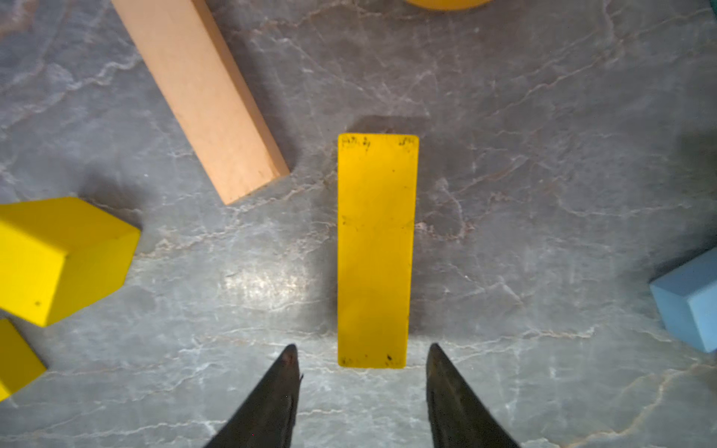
If a sheet were pulled sideways across the picture so it covered the yellow bar seen at [376, 159] before the plain tan wooden bar seen at [173, 30], which side would it come from, right or left?
Answer:
right
Someone named the side of the plain tan wooden bar seen at [173, 30] that the yellow bar seen at [376, 159] is on and got it wrong. Which side did they name, left or right?
Answer:
left
